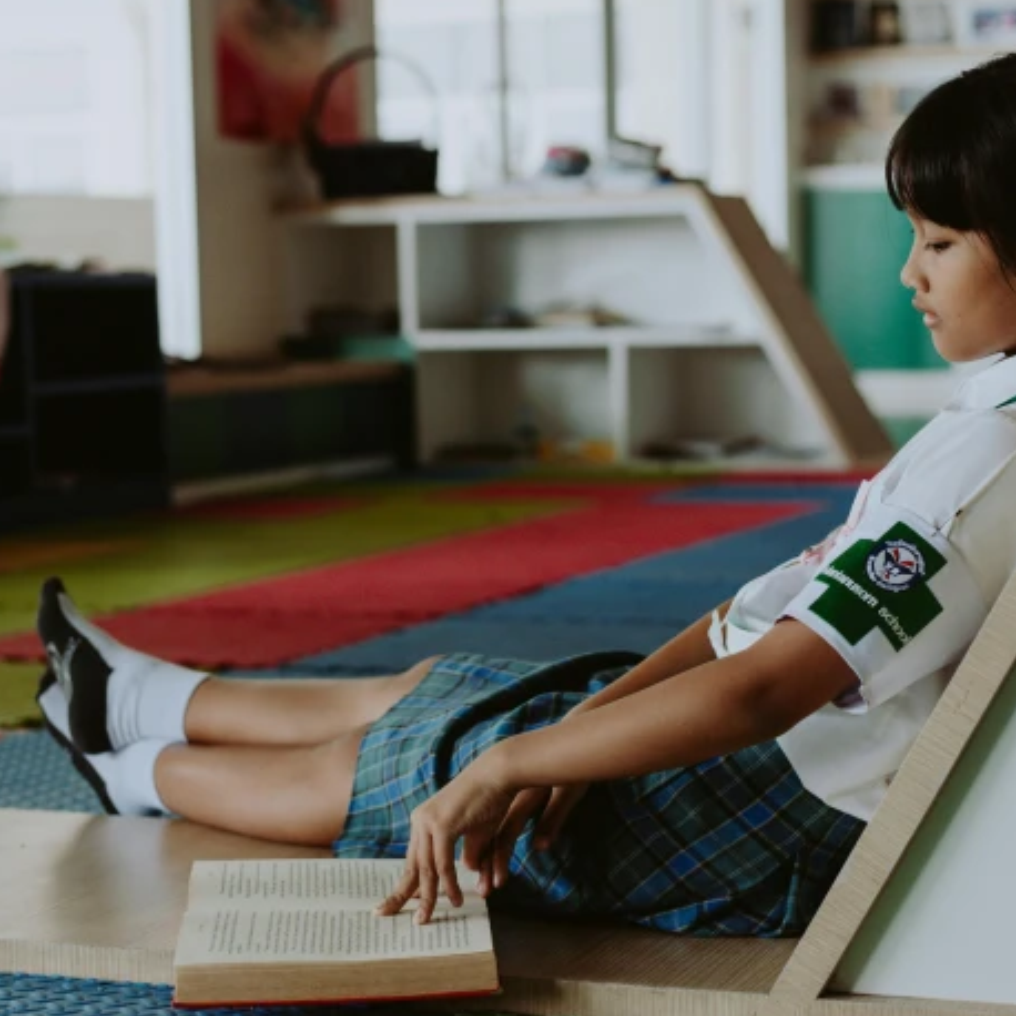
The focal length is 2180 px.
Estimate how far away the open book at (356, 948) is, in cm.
154.1
